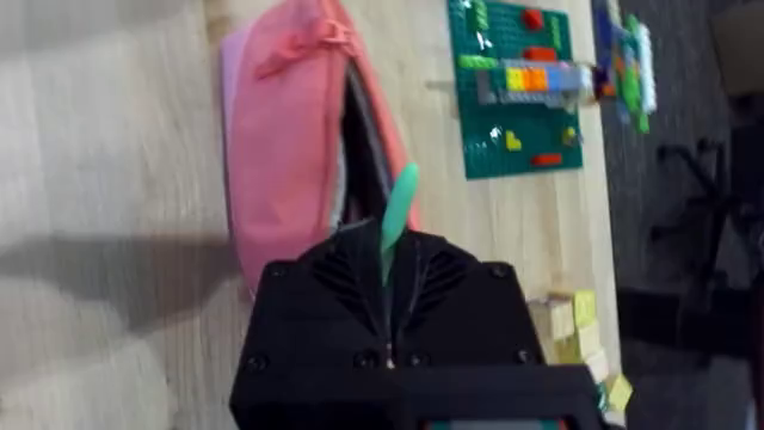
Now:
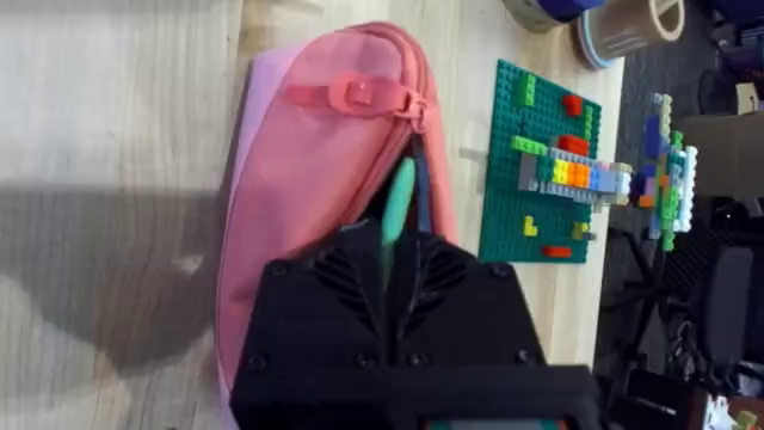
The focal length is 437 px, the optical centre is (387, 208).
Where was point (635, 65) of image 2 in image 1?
out of view
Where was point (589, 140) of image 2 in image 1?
[558, 48]
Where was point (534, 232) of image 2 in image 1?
[518, 145]
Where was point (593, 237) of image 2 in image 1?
[581, 139]
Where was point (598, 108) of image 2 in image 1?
[563, 16]
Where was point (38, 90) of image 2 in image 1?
[69, 101]
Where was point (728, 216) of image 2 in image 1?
out of view
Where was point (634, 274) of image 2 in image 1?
[695, 189]
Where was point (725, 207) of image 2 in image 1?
out of view
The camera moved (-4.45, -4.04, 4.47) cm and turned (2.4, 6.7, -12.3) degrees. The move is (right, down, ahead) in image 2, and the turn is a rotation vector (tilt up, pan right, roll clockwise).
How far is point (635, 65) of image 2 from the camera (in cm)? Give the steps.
In image 1: out of view, so can't triangulate
Depth by eye ≈ 234.5 cm
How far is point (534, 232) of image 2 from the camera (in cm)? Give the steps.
In image 1: (518, 145)
Lens distortion: small
Corrected for the turn = (518, 145) rotated by (-2.4, -6.7, 12.3) degrees = (472, 188)
Shift in x = 472 − 534 = -62 px
Pixels from centre = 472 − 387 = 85 px
Depth = (focal length × move right − pixels from centre × move ahead) ÷ shift = (437 × (-4.45) − 85 × 4.47) ÷ (-62) = (-1944.65 − 379.95) ÷ (-62) = -2324.6 ÷ (-62) = 37.5 cm
